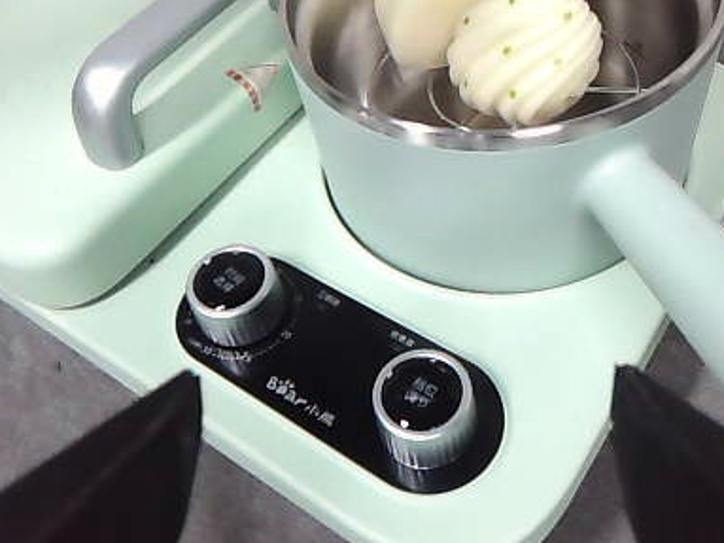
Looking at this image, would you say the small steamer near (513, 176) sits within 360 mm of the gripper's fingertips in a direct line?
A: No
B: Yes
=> B
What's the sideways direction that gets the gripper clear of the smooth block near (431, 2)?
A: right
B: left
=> B
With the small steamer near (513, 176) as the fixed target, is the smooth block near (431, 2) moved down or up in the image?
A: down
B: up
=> A
